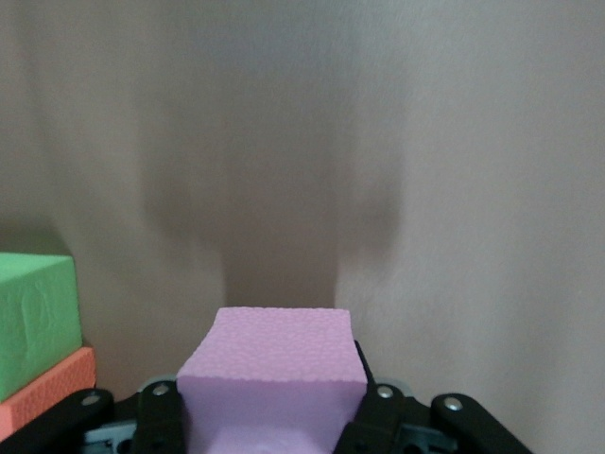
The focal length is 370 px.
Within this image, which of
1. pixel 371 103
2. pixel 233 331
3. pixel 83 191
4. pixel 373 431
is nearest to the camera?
pixel 373 431

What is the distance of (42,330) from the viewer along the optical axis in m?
0.201

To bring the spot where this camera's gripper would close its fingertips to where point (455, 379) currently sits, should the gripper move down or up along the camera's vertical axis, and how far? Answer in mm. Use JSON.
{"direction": "down", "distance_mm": 25}

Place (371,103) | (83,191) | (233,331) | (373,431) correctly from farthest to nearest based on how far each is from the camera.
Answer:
(83,191)
(371,103)
(233,331)
(373,431)

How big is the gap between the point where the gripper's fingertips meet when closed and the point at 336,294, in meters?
0.061

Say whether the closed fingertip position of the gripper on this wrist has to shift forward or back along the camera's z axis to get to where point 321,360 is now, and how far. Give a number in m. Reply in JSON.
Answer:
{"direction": "back", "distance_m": 0.048}

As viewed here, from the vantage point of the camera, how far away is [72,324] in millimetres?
224

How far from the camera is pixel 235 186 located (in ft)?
0.679

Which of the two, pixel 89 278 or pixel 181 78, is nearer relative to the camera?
pixel 181 78

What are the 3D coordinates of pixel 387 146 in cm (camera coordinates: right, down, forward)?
(4.4, -4.5, 19.6)

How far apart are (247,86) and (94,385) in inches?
8.33

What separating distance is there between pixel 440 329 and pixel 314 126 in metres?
0.135

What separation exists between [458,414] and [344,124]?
0.145 metres

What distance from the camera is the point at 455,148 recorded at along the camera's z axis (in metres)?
0.193

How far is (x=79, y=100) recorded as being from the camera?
207mm

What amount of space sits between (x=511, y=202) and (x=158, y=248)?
0.201 m

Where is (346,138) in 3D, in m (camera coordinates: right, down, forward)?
(0.022, -0.050, 0.197)

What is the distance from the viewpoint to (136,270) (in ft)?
0.726

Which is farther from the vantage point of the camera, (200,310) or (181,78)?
(200,310)

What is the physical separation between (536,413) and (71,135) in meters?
0.316

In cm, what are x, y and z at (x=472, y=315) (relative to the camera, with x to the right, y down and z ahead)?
(9.4, 4.8, 20.7)

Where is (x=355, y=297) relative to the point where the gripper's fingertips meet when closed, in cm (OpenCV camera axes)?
(3.9, -2.4, 4.7)

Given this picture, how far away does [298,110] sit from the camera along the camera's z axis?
0.197 metres

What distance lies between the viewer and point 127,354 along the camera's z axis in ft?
0.761

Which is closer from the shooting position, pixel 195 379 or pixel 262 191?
pixel 195 379

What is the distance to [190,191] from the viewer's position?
0.688 ft

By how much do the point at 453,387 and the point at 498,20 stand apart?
0.657 feet
